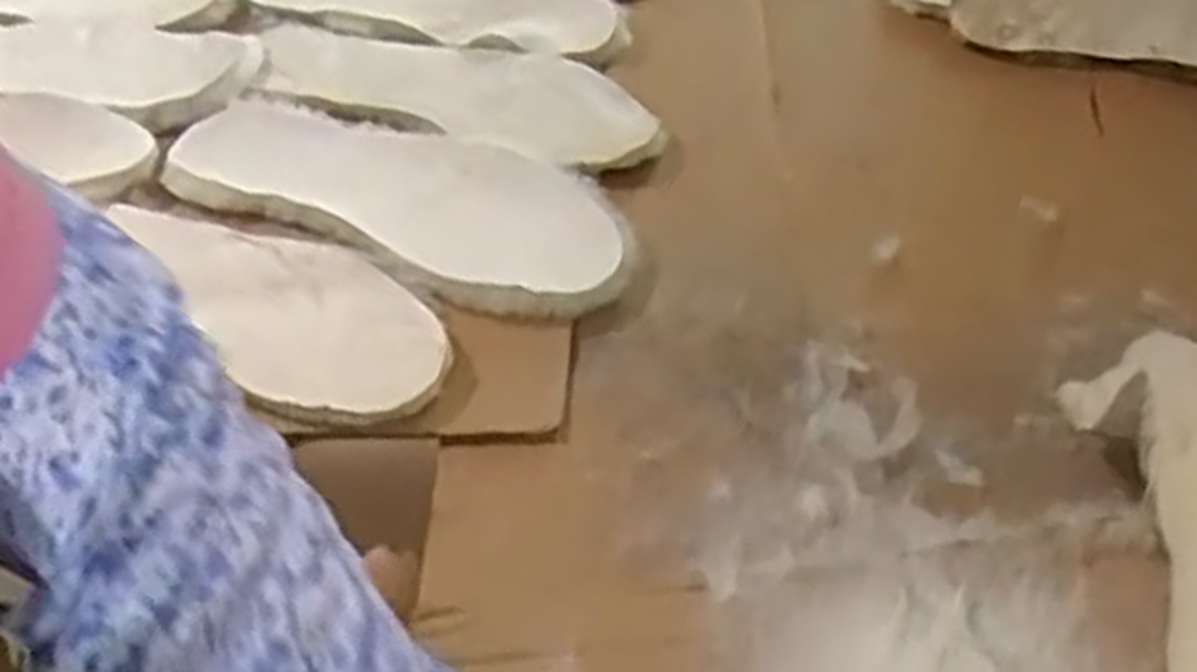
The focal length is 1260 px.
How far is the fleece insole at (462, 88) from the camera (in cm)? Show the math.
Edge pixels: (260, 40), (666, 136)
Real size ≈ 26.3 cm
Size in the image = √((666 − 260)² + (136 − 40)²) = 417 px
Distance from the camera = focal length × real size ÷ size in the image = 1260 × 26.3 ÷ 417 = 79.5 cm
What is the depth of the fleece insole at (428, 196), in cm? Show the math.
Edge pixels: (185, 130), (627, 286)
Real size ≈ 26.5 cm
Size in the image = √((627 − 185)² + (286 − 130)²) = 469 px
Distance from the camera = focal length × real size ÷ size in the image = 1260 × 26.5 ÷ 469 = 71.2 cm
